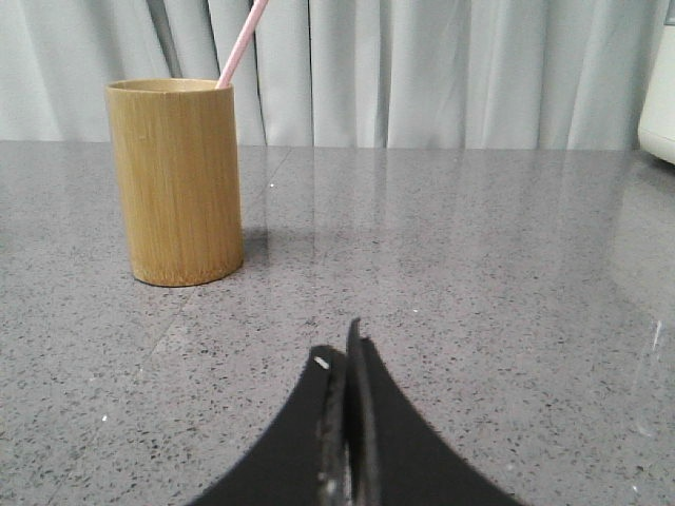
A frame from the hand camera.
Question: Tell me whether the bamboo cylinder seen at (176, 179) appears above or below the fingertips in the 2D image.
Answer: Above.

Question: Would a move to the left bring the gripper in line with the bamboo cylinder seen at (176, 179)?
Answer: Yep.

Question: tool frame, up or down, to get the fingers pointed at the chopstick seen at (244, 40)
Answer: Up.

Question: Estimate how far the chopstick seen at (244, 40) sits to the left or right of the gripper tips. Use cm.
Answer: Left by 6.5 cm.

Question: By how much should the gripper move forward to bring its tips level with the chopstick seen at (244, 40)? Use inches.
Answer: Approx. 10.8 in.

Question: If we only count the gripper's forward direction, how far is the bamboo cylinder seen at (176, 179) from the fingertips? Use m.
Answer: Approx. 0.226 m.

